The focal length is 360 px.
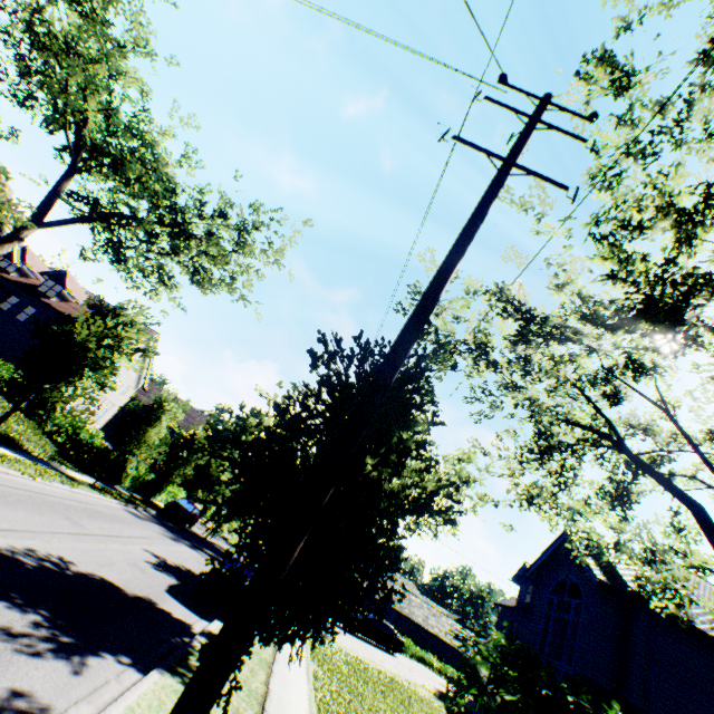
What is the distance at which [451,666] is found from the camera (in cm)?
3525

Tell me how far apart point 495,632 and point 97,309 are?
54.3 ft

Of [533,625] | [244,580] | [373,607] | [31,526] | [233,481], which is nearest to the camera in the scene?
[244,580]

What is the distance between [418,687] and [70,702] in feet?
68.3

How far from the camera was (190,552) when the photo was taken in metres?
19.1

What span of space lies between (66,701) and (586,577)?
18001mm

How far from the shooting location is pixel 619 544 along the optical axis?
365 inches

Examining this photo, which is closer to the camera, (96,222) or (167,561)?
(167,561)

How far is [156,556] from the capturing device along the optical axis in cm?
1412

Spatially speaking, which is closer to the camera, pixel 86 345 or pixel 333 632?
pixel 333 632

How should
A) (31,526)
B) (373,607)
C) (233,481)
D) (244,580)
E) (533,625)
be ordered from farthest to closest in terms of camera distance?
(373,607)
(533,625)
(31,526)
(233,481)
(244,580)

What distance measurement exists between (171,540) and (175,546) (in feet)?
3.03

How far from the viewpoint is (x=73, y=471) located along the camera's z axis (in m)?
19.8

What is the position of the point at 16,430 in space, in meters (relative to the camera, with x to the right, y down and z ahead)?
(-18.05, 3.87, 18.91)

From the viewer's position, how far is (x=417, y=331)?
13.1 ft

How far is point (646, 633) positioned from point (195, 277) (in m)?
25.0

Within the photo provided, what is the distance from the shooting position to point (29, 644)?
201 inches

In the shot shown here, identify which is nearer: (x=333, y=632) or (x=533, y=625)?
(x=333, y=632)

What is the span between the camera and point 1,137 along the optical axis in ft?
26.8

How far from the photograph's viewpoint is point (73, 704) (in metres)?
4.57

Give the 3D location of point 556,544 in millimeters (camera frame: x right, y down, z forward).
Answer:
(9683, 9141, 17359)

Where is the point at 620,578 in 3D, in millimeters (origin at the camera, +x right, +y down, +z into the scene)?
(10612, 8907, 14359)

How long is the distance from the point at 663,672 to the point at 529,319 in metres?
14.4
